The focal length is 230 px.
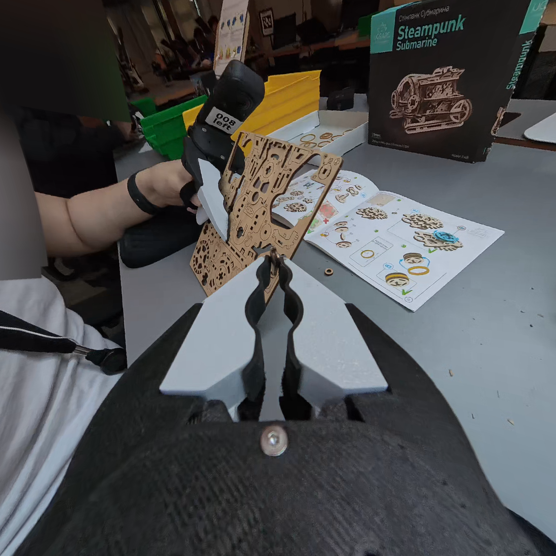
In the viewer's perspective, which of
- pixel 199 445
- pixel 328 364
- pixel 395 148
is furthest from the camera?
pixel 395 148

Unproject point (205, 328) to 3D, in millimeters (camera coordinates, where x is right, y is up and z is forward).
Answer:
(-26, -18, 83)

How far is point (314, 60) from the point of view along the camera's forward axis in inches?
94.65

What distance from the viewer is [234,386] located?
0.222ft

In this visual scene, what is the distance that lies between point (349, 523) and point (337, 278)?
0.22m

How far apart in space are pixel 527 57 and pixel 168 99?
2.06 metres

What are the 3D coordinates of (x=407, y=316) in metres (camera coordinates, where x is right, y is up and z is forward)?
(0.113, -0.034, 0.204)

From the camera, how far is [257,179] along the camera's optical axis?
23.2cm

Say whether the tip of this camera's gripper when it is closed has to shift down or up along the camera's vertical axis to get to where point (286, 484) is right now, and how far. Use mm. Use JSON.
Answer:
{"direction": "down", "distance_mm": 52}

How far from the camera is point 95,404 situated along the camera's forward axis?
246 mm

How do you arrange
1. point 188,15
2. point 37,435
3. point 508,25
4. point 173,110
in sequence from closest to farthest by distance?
point 37,435, point 508,25, point 173,110, point 188,15

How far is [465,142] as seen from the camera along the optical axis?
0.32 metres

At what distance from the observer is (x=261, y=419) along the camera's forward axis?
176 mm

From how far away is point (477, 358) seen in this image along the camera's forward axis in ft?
0.56

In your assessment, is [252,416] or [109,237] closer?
[252,416]

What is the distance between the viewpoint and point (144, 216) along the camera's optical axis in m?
0.38

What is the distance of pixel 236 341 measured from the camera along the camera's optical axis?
0.08m

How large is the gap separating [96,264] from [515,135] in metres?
1.63

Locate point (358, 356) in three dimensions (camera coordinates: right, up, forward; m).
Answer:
(0.025, -0.025, 0.073)

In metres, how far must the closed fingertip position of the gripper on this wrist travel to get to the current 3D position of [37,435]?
0.26

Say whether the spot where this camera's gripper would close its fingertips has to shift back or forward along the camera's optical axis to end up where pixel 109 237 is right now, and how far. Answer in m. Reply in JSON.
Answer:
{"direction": "forward", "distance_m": 0.254}

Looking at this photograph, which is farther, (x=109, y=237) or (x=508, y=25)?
(x=109, y=237)

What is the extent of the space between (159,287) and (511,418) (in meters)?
0.35

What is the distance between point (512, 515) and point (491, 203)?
0.29 meters

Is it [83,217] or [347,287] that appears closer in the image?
[347,287]

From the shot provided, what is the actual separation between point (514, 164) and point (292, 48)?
9.295ft

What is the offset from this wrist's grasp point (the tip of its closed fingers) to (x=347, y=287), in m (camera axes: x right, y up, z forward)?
(0.073, -0.023, 0.087)
